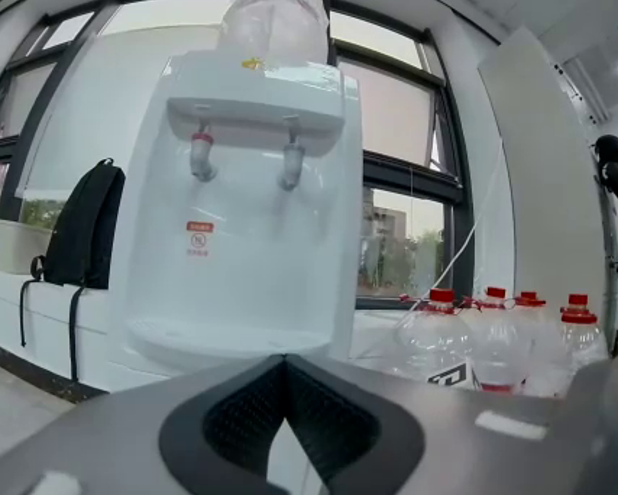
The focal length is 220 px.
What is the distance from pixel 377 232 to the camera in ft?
3.78

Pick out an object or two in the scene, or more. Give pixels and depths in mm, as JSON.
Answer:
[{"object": "dispenser", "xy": [259, 216], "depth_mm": 269}]

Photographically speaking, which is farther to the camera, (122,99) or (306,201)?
(122,99)

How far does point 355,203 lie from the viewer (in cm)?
26.8

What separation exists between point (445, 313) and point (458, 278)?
0.84 m

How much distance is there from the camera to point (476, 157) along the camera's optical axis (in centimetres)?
109.9

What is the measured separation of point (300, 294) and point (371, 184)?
0.97 meters

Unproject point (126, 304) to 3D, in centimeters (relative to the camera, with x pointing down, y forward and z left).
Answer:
(6.6, 19.5, 20.6)

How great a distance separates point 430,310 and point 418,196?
837 millimetres

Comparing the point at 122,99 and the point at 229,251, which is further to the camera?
the point at 122,99

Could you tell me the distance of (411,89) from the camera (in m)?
1.28

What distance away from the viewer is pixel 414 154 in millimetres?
1257

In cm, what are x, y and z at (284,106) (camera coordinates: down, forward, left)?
(-18.3, 25.3, 2.9)

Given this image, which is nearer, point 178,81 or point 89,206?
point 178,81

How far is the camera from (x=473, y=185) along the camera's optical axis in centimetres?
112.4

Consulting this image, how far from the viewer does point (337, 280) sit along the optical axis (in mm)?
256

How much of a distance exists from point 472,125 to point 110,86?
85.48 inches

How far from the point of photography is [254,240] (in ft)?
0.86
